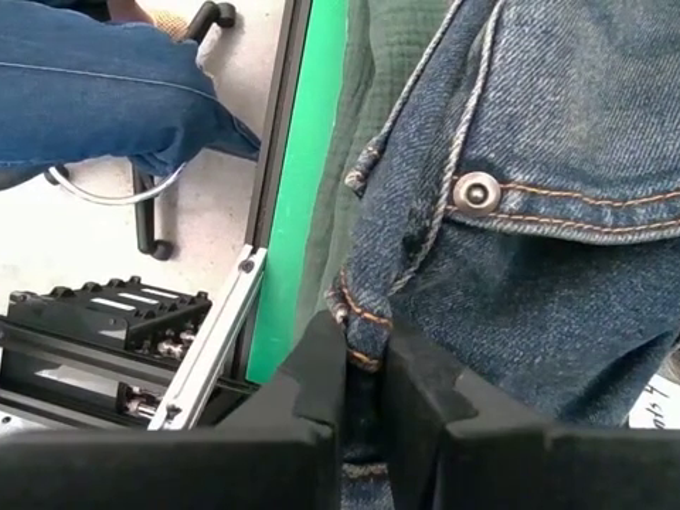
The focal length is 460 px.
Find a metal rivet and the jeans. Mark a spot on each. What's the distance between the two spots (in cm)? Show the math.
Metal rivet: at (478, 190), depth ≈ 10.3 cm
Jeans: at (24, 85), depth ≈ 63.9 cm
Offset in the image plane ≈ 50.4 cm
Depth offset = 63.9 − 10.3 = 53.6 cm
Total distance = √(offset in the image plane² + depth offset²) = √(50.4² + 53.6²) = 73.6 cm
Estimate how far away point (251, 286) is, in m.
0.34
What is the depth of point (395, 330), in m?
0.09
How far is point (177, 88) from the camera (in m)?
0.71
